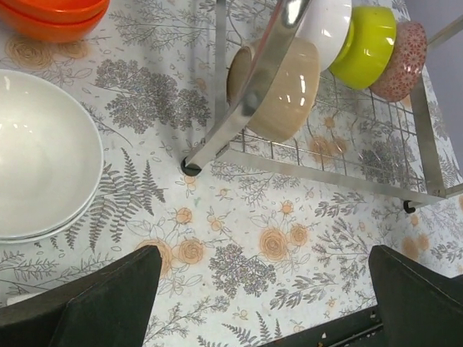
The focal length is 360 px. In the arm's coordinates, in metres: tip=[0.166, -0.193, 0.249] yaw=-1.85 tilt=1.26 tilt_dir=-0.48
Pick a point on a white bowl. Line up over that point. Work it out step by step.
White bowl: at (0, 150)
Where the gripper would land: (134, 291)
Gap right in the picture: about -0.122 m
Gap up in the picture: about 0.097 m
Picture right, in the arm's axes = (cos(yaw), sin(yaw)) = (cos(-1.85), sin(-1.85)) = (-0.276, -0.961)
Picture up, in the arm's axes = (-sin(yaw), cos(yaw)) = (0.961, -0.276)
Move = gap right * picture right + gap up * picture up = -0.122 * (-0.276, -0.961) + 0.097 * (0.961, -0.276) = (0.127, 0.090) m
Target = tip + move = (0.166, -0.193) + (0.127, 0.090) = (0.293, -0.103) m
Length of the move = sqrt(0.127^2 + 0.090^2) = 0.156 m
Already lined up (within 0.02 m)? 0.156 >= 0.02, so no
